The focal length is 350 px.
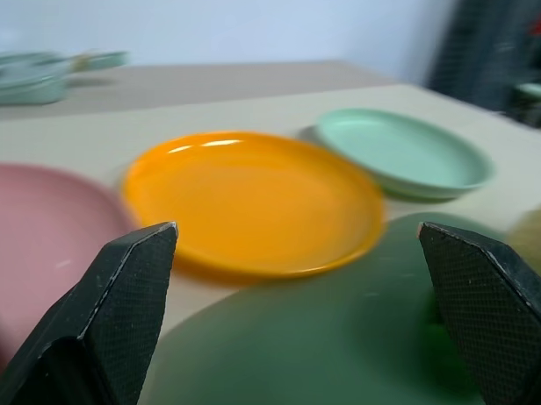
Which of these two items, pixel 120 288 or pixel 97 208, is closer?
pixel 120 288

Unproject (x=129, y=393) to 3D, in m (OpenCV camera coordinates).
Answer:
(-0.028, 0.038, 0.067)

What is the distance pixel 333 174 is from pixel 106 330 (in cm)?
28.1

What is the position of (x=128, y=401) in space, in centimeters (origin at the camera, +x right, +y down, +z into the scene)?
(-2.8, 3.9, 6.6)

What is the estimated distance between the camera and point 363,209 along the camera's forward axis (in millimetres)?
278

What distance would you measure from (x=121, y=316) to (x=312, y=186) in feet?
0.845

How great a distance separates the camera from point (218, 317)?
0.183m

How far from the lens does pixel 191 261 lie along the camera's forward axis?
0.677 feet

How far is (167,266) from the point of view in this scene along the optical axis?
9.1 cm

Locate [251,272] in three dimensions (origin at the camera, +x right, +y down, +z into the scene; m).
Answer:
(-0.011, 0.040, 0.200)

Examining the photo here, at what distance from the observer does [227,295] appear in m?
0.197

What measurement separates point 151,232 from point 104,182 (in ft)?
0.705

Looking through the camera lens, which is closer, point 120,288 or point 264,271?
point 120,288

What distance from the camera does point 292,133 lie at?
0.412 m

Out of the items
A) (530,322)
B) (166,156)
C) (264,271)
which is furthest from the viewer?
(166,156)

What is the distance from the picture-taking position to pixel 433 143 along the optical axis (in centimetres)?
43.5

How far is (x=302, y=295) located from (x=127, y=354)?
0.146 metres

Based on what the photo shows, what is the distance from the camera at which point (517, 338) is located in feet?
0.208

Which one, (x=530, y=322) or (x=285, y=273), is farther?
(x=285, y=273)

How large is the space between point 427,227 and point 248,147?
0.859ft

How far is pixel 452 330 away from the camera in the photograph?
84mm

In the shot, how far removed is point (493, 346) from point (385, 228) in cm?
21.3

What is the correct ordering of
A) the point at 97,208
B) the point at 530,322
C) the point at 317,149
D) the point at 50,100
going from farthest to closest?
the point at 50,100
the point at 317,149
the point at 97,208
the point at 530,322
